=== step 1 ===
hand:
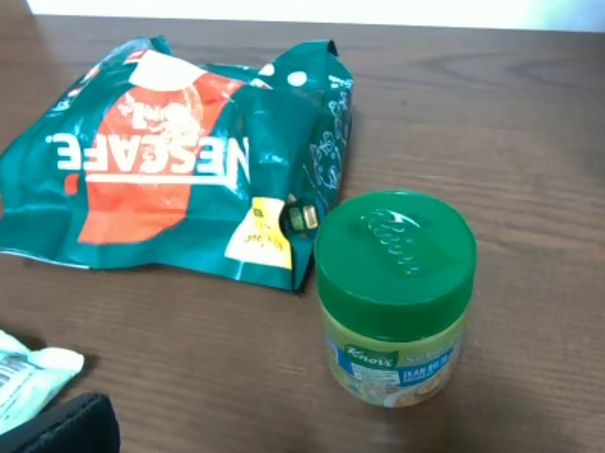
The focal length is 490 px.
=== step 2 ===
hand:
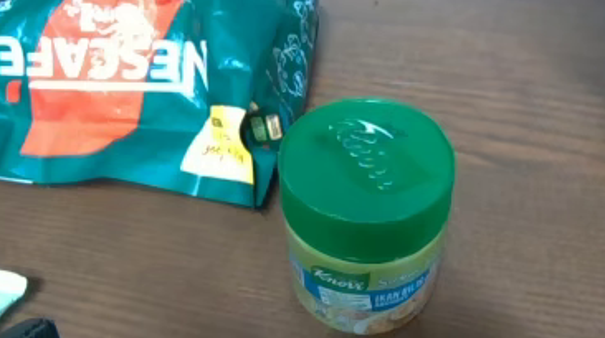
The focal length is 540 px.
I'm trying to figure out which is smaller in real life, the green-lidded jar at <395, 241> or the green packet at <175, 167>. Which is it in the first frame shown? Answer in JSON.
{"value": "green-lidded jar"}
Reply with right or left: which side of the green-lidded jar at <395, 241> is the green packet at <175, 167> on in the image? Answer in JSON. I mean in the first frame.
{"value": "left"}
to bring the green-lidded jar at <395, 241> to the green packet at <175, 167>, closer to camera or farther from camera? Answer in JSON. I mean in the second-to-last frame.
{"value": "farther"}
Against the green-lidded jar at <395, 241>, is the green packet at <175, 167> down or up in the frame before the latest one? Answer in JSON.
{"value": "up"}
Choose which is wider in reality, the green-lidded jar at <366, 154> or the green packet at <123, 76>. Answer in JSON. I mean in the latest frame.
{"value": "green packet"}
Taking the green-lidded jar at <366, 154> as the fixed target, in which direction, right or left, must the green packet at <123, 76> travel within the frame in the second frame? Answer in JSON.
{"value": "right"}
